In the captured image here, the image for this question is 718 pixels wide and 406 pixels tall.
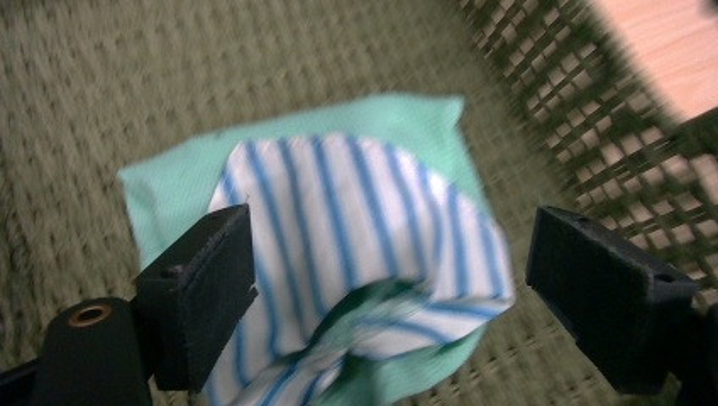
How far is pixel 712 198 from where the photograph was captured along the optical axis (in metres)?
0.132

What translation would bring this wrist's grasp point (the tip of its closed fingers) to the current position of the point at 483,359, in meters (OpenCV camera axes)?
(0.048, 0.065, 0.055)

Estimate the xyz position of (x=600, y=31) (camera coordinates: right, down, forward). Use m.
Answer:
(0.095, -0.068, 0.144)

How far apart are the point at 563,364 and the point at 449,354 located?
6.1cm

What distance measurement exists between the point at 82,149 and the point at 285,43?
0.381 feet

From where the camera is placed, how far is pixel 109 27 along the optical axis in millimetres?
197

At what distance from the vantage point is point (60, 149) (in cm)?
17.6

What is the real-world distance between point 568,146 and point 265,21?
0.176 meters

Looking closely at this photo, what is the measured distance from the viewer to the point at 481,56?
0.696 ft

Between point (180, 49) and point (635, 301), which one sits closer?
point (635, 301)

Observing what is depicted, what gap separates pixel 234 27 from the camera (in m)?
0.204

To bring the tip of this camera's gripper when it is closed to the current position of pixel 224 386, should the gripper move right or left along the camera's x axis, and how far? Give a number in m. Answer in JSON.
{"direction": "left", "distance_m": 0.062}

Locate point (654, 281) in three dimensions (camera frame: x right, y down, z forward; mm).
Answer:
(50, 13, 61)

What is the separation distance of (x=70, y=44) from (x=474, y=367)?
10.27 inches

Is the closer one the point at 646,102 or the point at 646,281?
the point at 646,281

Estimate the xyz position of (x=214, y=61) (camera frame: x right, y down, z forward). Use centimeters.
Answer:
(-7.8, -7.6, 19.7)

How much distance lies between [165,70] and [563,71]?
198 millimetres

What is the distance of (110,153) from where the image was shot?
0.178 meters

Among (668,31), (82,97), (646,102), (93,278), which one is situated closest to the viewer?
(646,102)

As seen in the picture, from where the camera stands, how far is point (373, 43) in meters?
0.209

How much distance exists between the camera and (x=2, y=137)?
0.575ft

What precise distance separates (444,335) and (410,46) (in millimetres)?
157

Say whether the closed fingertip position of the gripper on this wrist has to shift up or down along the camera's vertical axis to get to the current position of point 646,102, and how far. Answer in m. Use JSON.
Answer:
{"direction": "up", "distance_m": 0.046}

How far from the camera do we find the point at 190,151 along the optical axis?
180mm

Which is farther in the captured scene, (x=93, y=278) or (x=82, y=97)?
(x=82, y=97)

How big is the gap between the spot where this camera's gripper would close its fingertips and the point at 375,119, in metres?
0.088

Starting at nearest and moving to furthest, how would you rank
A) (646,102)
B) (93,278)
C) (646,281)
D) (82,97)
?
(646,281)
(646,102)
(93,278)
(82,97)
